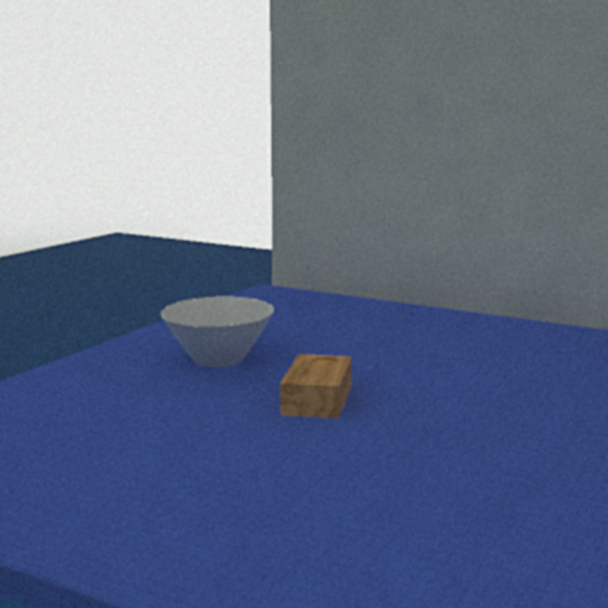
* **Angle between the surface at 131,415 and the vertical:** 90 degrees
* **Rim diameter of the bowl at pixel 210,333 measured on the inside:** 5.6 in
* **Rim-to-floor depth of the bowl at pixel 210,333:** 2.4 in
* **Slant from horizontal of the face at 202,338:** 60 degrees
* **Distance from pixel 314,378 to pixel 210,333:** 6.6 in
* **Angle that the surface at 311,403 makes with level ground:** 90 degrees
